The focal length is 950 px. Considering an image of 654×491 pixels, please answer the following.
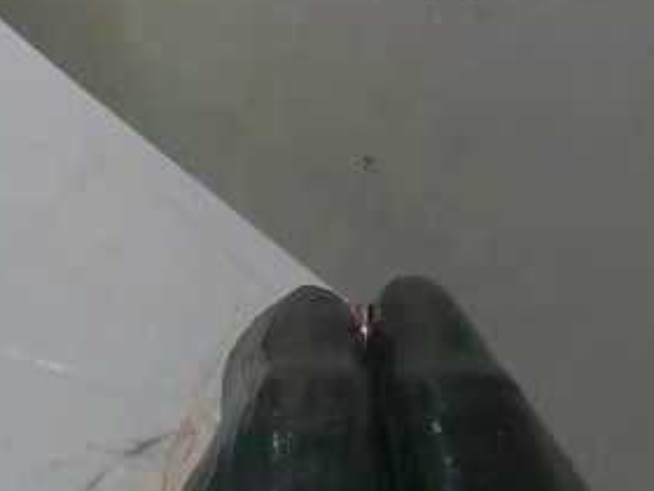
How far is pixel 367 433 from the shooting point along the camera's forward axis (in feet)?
0.238

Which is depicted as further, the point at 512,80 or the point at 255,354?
the point at 512,80

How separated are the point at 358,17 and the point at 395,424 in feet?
2.411

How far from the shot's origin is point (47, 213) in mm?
457

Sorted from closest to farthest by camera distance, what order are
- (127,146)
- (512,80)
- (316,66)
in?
(127,146)
(512,80)
(316,66)

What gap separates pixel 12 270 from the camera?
40.1cm

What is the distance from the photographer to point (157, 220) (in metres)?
0.462

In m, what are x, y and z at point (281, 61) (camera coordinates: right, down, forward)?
(-0.043, -0.165, 0.866)

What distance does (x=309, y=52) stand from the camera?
2.737 feet

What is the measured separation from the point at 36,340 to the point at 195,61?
672 millimetres

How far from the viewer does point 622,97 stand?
575 millimetres

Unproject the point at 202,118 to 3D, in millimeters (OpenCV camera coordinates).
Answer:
(-130, -131, 982)

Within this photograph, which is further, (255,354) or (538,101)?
(538,101)

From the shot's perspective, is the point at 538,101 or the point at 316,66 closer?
the point at 538,101

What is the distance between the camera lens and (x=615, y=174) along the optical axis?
58.4 cm

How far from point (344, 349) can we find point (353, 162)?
2.391 feet

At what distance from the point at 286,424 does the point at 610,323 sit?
1.836ft

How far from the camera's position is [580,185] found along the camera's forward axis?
60.6 cm

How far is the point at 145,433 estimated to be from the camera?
11.77 inches

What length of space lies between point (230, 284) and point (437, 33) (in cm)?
36.4

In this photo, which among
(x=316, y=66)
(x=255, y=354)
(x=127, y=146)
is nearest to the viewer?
(x=255, y=354)

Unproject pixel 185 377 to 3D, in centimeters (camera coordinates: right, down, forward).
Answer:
(-5.0, 4.6, 33.3)

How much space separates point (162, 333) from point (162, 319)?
0.011 m
